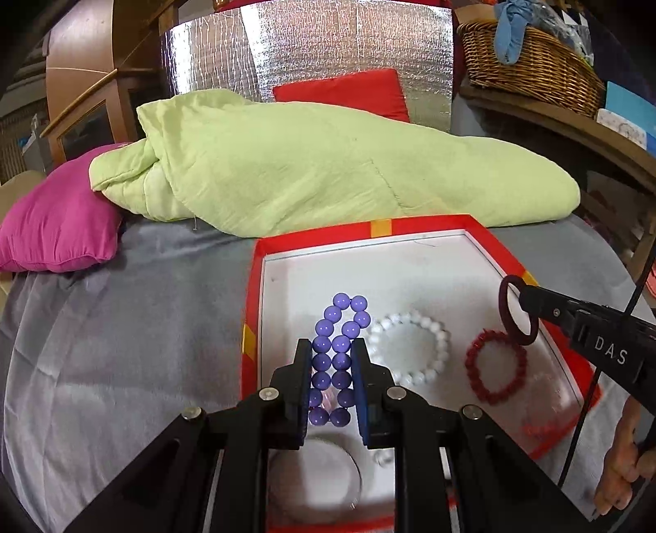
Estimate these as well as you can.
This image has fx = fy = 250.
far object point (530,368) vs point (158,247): point (158,247)
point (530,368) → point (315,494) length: 192 mm
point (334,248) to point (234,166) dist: 154 mm
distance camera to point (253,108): 278 mm
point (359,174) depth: 286 mm
